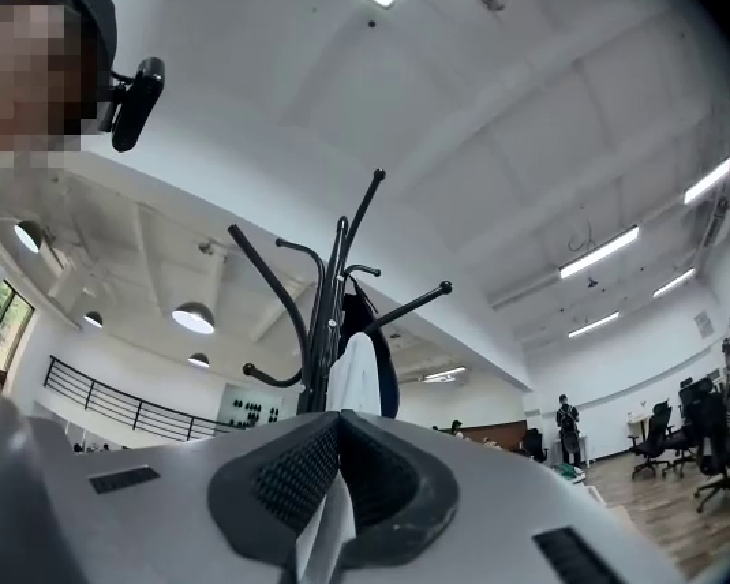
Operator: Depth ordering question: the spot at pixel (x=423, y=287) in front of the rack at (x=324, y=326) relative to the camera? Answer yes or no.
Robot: no
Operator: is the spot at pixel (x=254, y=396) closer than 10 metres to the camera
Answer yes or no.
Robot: yes
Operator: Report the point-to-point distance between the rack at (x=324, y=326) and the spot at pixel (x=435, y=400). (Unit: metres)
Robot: about 6.50 metres
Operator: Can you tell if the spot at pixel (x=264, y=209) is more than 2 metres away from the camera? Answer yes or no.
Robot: no
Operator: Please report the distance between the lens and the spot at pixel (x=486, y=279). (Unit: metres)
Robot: about 3.41 metres
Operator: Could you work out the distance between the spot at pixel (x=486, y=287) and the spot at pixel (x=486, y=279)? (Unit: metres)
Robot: about 0.21 metres
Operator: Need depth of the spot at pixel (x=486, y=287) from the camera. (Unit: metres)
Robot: about 3.54 metres
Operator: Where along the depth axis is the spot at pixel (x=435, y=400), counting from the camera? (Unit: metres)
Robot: about 5.55 metres
